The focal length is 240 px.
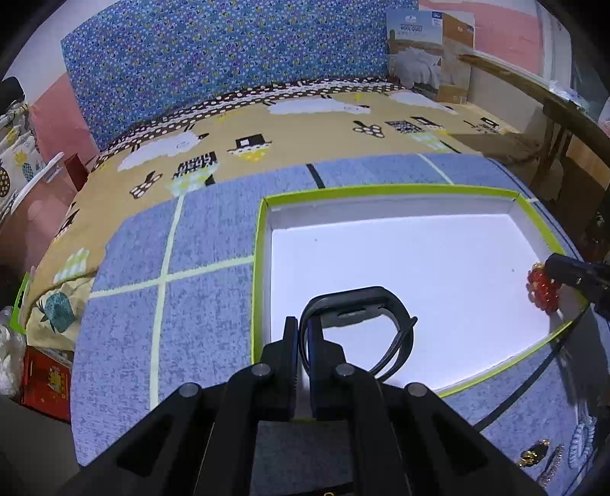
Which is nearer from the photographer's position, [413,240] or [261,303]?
[261,303]

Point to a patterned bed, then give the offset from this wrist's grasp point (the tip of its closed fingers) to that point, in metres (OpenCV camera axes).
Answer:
[305,126], offset (0.011, -0.393, 0.414)

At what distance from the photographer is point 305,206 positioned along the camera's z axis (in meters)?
0.18

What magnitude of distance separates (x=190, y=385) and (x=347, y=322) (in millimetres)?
98

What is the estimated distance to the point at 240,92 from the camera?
895 mm

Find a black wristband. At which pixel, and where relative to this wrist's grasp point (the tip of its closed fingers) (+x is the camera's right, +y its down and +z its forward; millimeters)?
(358, 301), offset (31, -13, -6)

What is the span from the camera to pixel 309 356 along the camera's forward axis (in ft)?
0.29

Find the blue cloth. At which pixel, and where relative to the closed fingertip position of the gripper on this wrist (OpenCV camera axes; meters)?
(205, 305), offset (-0.069, -0.004, 0.027)

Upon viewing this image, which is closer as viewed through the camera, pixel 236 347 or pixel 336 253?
pixel 236 347

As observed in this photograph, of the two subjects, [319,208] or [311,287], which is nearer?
[311,287]

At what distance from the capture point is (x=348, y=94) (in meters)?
0.80

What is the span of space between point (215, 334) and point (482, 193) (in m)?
0.27

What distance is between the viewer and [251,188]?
240 mm

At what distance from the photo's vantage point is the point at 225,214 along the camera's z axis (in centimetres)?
21.7

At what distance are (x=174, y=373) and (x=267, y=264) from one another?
10.0cm

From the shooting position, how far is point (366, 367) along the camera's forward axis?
121mm

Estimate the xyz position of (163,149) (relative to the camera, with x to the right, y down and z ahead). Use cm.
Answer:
(-42.5, -34.7, 57.0)

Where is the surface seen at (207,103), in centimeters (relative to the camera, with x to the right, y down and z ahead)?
(-44.0, -74.2, 85.1)

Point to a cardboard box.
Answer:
(427, 53)

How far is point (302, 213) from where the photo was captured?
18.6cm

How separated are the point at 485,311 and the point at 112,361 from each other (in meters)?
0.29
